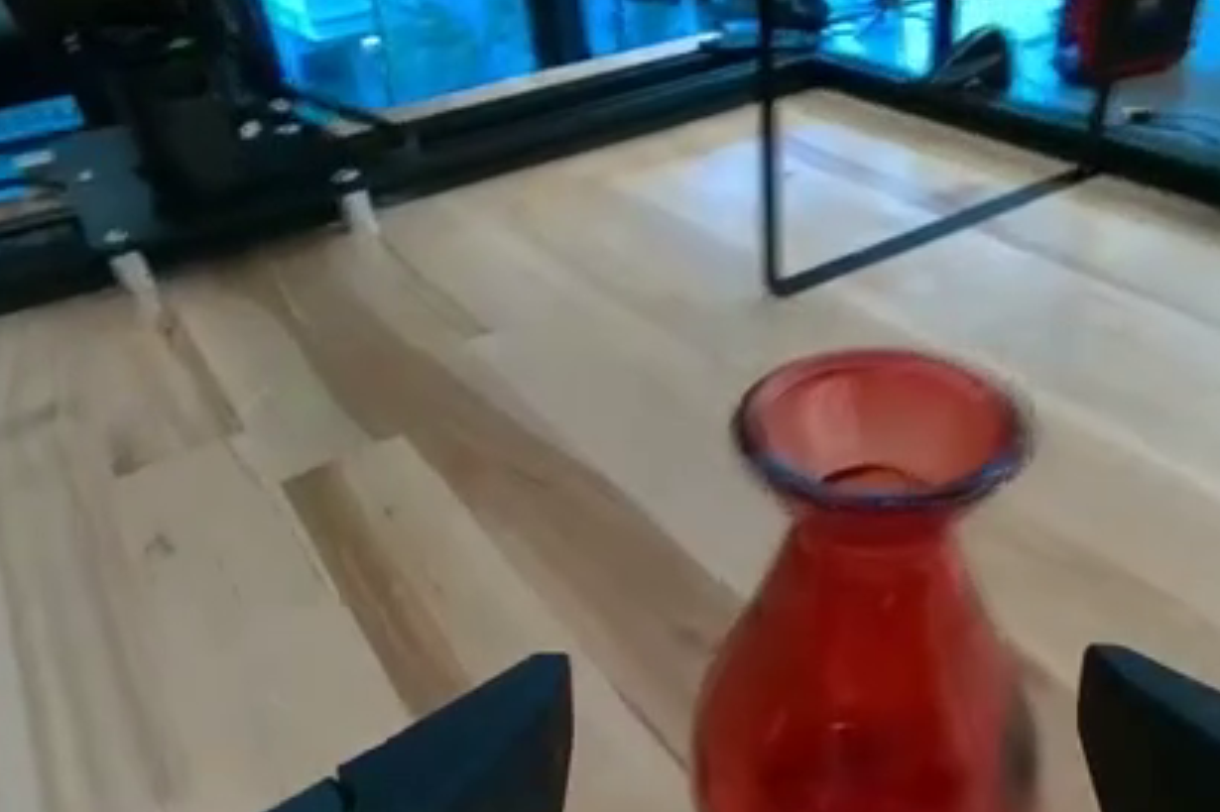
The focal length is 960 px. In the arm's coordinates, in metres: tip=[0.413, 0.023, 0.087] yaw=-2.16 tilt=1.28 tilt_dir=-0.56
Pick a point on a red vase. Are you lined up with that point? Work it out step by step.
Red vase: at (861, 727)
Going straight down, the gripper lands: below the picture
Gap right in the picture: about 0.005 m
Gap up in the picture: about 0.027 m
Picture right, in the arm's axes = (cos(yaw), sin(yaw)) = (cos(-2.16), sin(-2.16)) = (-0.556, -0.831)
Picture up, in the arm's axes = (-sin(yaw), cos(yaw)) = (0.831, -0.556)
Move = gap right * picture right + gap up * picture up = 0.005 * (-0.556, -0.831) + 0.027 * (0.831, -0.556) = (0.020, -0.019) m
New position = tip + move = (0.413, 0.023) + (0.020, -0.019) = (0.433, 0.004) m
Distance to move = sqrt(0.020^2 + (-0.019)^2) = 0.028 m
Lined up (within 0.02 m)? 0.028 >= 0.02, so no
